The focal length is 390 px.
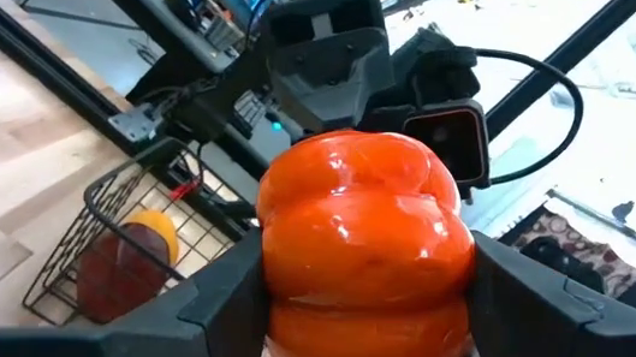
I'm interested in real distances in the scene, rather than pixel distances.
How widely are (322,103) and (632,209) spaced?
4212 mm

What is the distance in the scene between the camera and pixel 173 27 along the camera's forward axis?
35.37 inches

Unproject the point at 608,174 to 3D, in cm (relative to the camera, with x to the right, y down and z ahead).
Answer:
(276.0, -3.4, 357.1)

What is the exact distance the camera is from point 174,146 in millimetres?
635

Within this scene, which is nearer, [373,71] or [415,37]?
[373,71]

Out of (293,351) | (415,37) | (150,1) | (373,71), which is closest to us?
(293,351)

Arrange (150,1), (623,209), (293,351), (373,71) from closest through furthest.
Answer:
(293,351)
(373,71)
(150,1)
(623,209)

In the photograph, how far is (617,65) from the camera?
140.49 inches

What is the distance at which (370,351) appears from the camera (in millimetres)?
81

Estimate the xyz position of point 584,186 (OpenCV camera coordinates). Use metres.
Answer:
(2.629, 0.083, 3.721)

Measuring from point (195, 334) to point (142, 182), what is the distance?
586mm

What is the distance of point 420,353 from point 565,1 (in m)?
4.407

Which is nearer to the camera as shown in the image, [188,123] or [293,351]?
[293,351]

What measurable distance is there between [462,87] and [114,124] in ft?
1.752

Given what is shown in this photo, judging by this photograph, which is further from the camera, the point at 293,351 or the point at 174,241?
the point at 174,241

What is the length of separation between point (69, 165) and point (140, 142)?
144 mm

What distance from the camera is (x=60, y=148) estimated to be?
1.634ft

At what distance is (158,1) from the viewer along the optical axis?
943mm

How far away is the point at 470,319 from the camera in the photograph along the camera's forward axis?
3.60 inches

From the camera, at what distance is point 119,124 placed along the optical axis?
61.8 cm

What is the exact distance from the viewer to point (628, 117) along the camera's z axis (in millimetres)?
3590

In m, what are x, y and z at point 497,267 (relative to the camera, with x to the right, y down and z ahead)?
(0.038, 0.019, 0.080)

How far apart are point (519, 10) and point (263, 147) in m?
3.803
